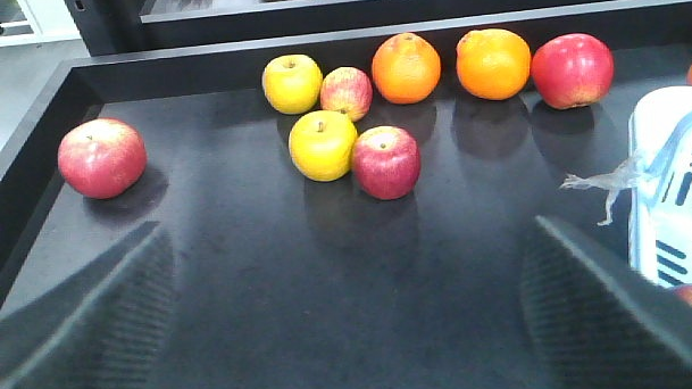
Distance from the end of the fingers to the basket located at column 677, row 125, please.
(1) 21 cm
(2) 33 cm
2
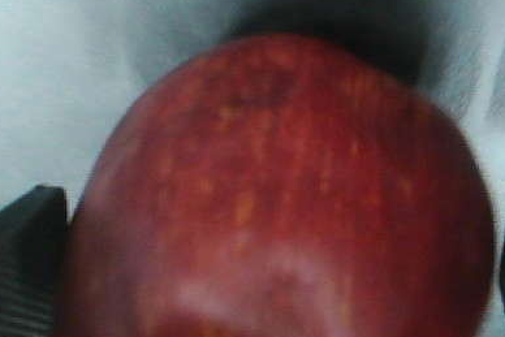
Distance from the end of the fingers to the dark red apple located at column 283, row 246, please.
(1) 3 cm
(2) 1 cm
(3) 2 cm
1
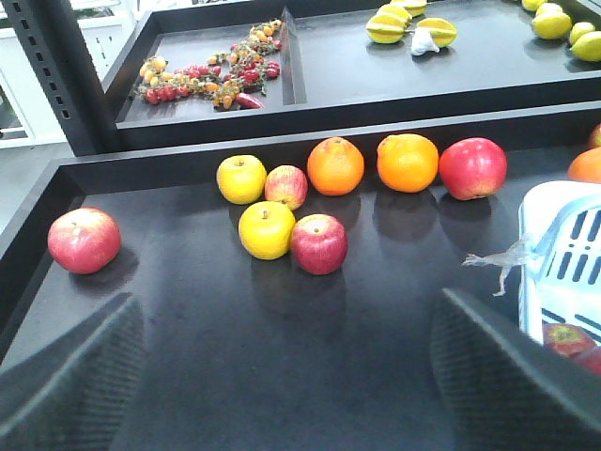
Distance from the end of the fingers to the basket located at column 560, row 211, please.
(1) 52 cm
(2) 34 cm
2
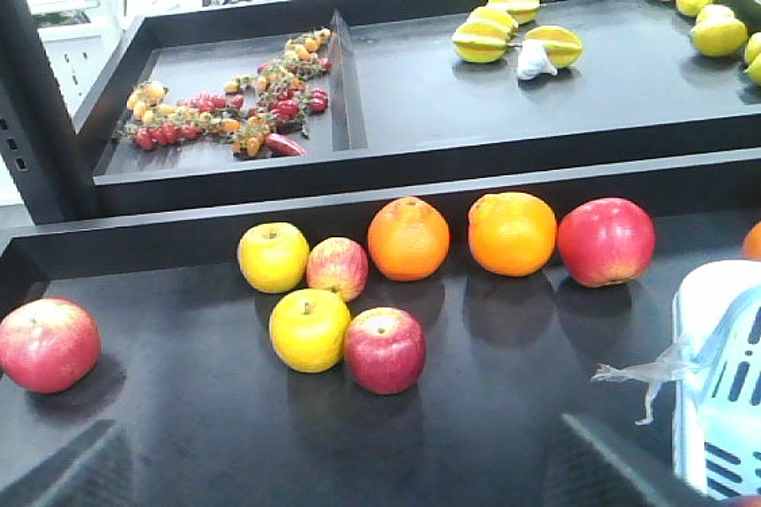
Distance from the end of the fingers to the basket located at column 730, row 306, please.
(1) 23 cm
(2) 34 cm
2
